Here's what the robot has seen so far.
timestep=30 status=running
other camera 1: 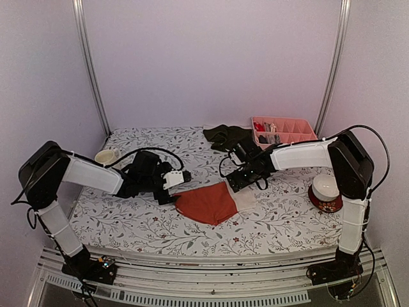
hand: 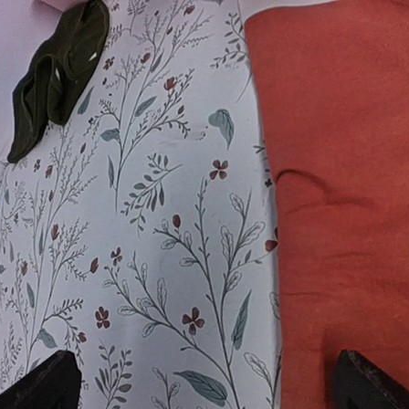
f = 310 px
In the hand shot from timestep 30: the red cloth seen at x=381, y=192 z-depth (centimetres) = 11
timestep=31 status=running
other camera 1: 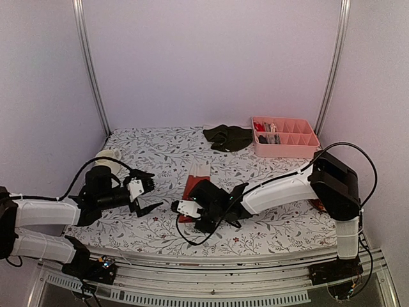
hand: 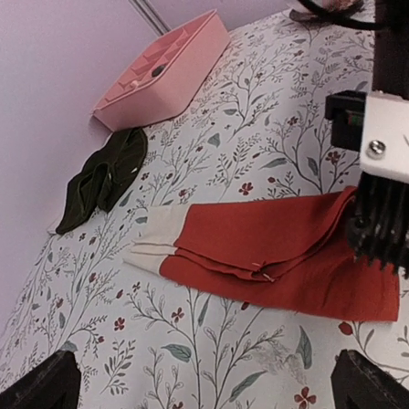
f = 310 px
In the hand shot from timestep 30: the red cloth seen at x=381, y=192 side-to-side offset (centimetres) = 7 right
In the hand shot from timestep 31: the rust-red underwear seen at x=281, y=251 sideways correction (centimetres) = 6 right
